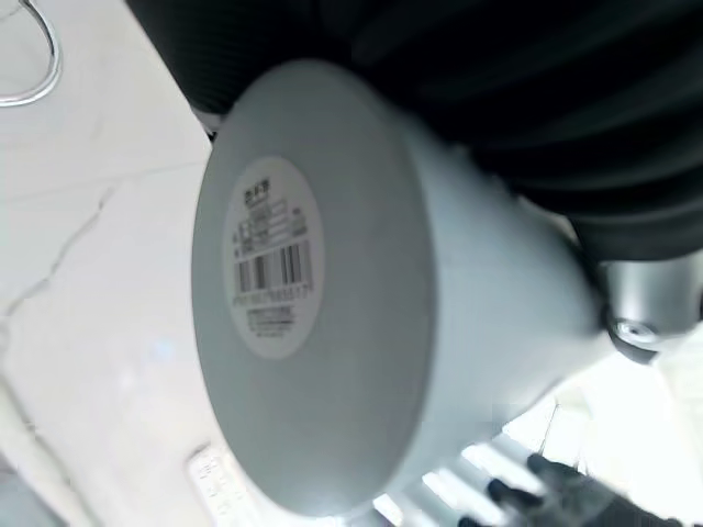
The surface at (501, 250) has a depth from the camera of 6.4 cm.
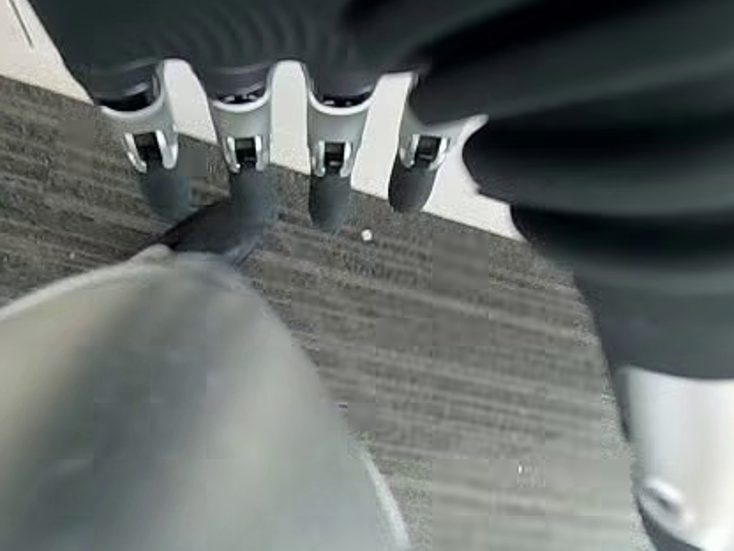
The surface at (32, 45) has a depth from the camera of 44.9 cm.
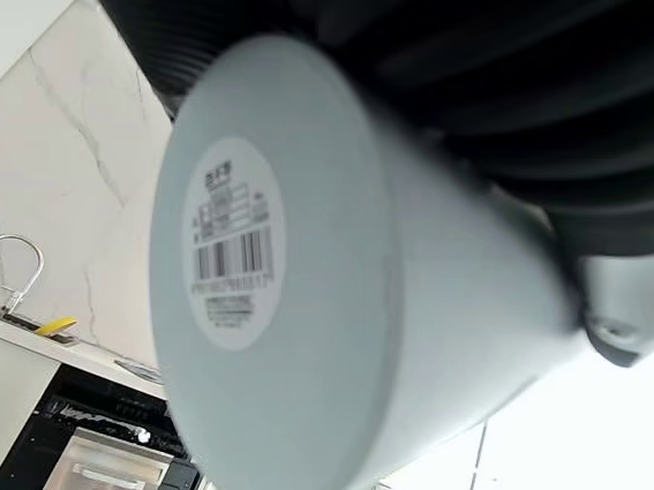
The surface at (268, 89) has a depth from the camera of 6.6 cm.
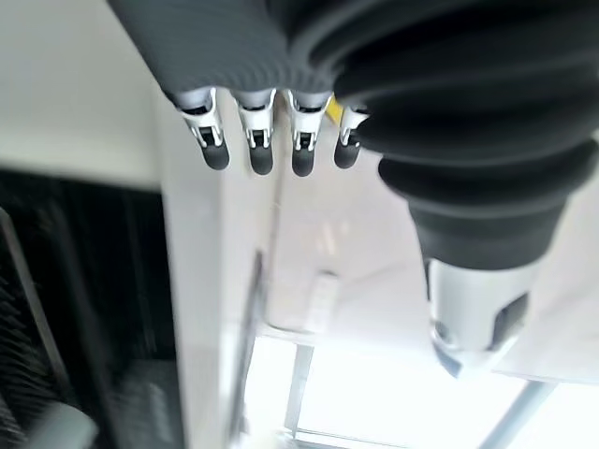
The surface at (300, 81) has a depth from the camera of 7.3 cm.
